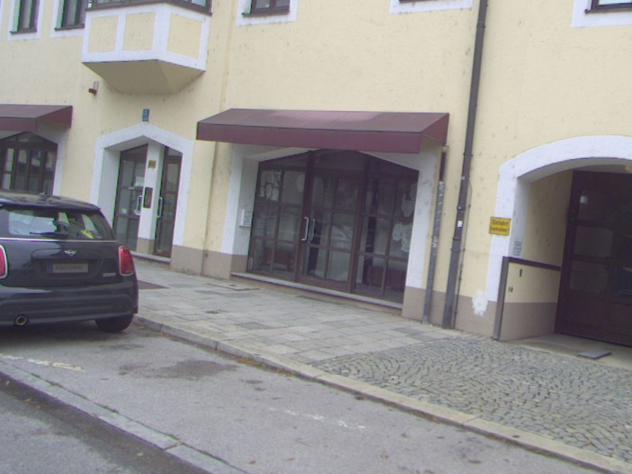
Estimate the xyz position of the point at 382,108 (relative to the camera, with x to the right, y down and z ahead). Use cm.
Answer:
(114, -209, 1038)

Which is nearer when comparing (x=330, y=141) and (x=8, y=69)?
(x=330, y=141)

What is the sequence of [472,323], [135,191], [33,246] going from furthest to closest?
[135,191] > [472,323] > [33,246]

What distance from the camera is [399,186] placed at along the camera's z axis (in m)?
10.9

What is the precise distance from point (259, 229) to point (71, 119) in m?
5.99

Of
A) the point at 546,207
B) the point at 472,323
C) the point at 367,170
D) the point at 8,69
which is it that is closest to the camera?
the point at 472,323

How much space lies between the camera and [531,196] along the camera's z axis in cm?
927

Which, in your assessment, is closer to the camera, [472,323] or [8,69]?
[472,323]

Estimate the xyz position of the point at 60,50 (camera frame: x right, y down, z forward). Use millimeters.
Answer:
(-6089, -4367, 16335)

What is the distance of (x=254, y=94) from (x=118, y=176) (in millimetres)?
4702

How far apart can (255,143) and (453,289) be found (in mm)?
4331

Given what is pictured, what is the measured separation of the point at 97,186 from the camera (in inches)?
595

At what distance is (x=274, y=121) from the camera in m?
11.1

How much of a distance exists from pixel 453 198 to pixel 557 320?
3659 millimetres

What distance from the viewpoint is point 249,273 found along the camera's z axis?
1269 centimetres

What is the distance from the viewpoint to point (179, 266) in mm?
13273

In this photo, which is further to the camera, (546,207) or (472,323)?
(546,207)

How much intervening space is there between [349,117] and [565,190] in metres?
4.13

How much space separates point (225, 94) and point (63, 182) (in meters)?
5.39

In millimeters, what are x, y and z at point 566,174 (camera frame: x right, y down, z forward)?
(4604, -1117, 10732)

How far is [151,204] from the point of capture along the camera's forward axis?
1431 centimetres

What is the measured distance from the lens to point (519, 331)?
9.47m

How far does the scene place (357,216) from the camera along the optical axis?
11002mm
